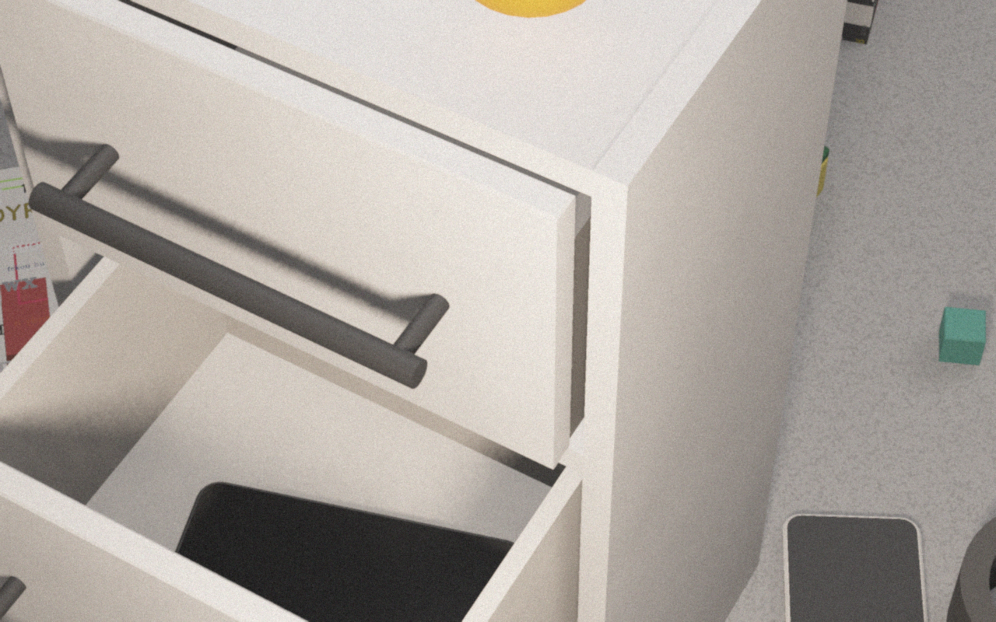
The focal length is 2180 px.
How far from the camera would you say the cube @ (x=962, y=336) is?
120.6 cm
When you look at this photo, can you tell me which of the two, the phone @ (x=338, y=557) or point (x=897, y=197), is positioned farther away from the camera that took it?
point (x=897, y=197)
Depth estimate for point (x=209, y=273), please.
75.2 cm
